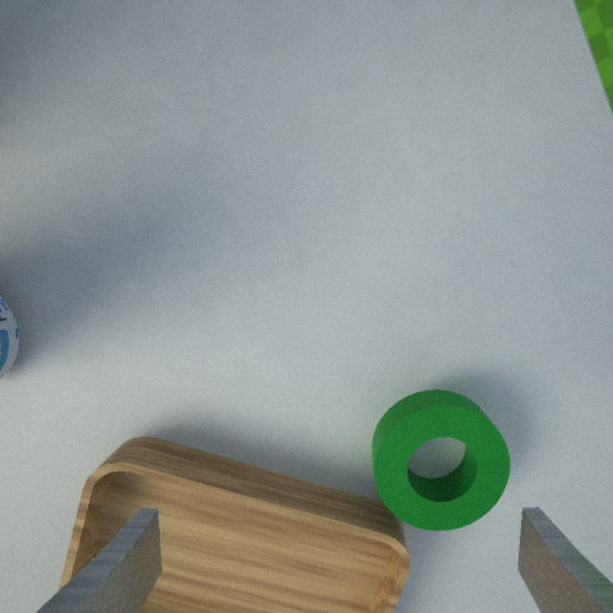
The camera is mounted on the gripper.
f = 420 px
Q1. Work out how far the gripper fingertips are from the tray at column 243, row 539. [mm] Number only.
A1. 108

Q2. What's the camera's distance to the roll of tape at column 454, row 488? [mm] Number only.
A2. 199

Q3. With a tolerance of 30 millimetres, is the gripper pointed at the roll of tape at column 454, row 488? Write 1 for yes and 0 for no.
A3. 0

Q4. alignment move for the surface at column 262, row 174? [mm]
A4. 35 left and 119 up

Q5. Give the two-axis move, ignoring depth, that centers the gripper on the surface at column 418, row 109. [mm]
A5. 33 right and 146 up

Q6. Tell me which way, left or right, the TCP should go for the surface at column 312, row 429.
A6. left

